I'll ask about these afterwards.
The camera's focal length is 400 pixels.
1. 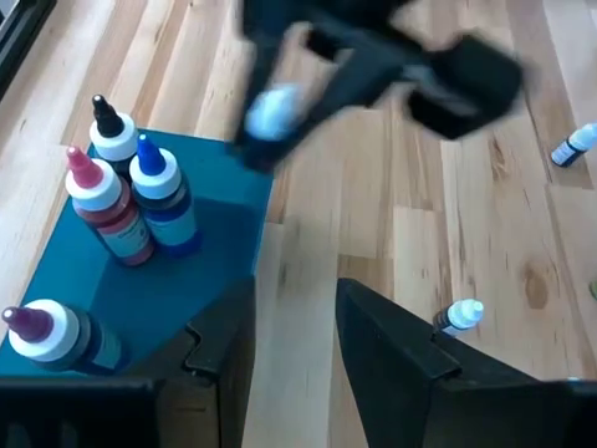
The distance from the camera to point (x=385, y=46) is 17.6 centimeters.
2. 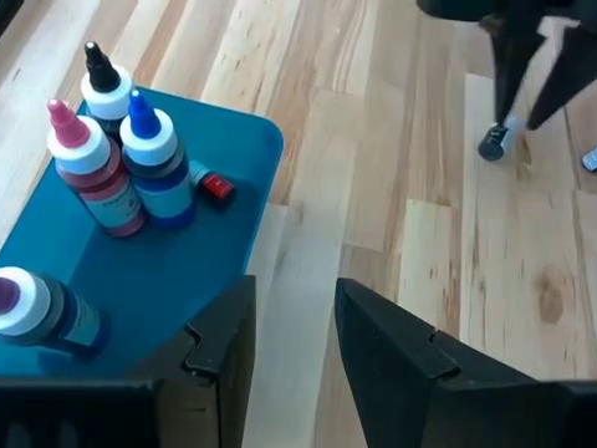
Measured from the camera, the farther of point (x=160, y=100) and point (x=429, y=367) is point (x=160, y=100).
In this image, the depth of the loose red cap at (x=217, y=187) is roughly 27.9 centimeters.
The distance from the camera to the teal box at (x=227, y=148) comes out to 27.0 centimeters.
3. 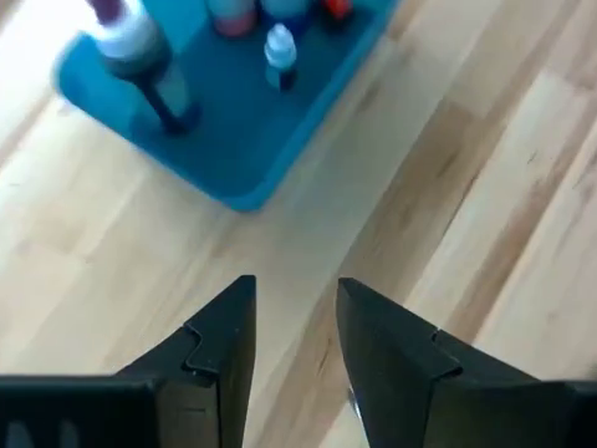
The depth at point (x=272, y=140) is 26.2 centimeters.
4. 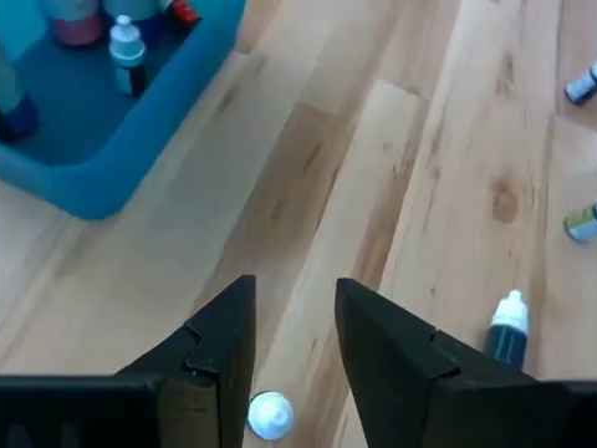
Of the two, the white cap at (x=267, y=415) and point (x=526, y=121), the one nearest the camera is the white cap at (x=267, y=415).
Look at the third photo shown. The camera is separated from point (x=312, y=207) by 25.4 centimeters.
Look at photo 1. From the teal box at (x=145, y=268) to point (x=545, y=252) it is 31.4 centimeters.
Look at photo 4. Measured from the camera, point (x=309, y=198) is 24.2 centimeters away.
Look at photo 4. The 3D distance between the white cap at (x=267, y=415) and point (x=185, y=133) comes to 16.3 centimeters.
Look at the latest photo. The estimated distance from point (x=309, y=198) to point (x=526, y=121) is 18.7 centimeters.
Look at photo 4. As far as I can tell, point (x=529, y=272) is 25.7 centimeters from the camera.
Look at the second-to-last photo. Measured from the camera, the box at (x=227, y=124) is 26.4 centimeters away.
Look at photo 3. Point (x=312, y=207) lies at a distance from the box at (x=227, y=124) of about 7.9 centimeters.
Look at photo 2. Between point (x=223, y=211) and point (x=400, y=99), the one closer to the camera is point (x=223, y=211).
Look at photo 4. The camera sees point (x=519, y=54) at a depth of 34.4 centimeters.
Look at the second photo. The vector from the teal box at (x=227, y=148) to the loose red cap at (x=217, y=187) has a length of 2.8 centimeters.
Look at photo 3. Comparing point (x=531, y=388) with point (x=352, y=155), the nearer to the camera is point (x=531, y=388).
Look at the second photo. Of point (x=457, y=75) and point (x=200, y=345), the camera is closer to point (x=200, y=345).
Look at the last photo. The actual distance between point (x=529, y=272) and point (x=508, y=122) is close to 11.7 centimeters.
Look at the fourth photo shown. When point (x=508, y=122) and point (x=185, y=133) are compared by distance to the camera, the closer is point (x=185, y=133).
